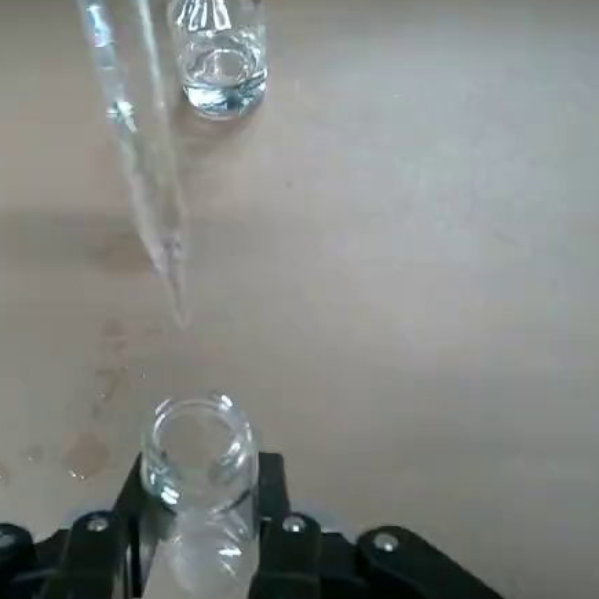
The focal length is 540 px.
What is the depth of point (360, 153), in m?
0.333
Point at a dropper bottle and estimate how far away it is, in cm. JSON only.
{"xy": [218, 48], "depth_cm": 31.8}
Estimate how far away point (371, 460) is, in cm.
25.8
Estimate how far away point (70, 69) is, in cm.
38.7
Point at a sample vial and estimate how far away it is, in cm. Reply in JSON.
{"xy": [200, 453], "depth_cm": 13.5}
